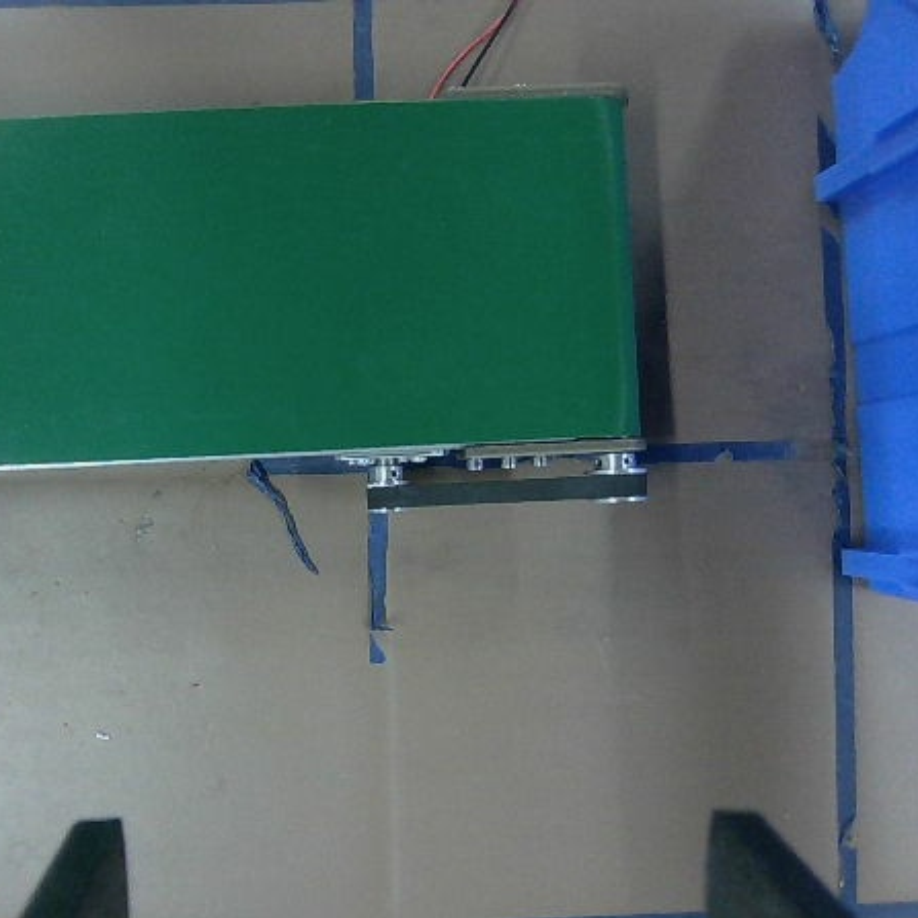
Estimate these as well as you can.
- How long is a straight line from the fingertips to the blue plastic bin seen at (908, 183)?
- approx. 40.4 cm
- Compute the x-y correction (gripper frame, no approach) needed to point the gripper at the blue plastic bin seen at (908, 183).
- right 23.8 cm, then up 16.5 cm
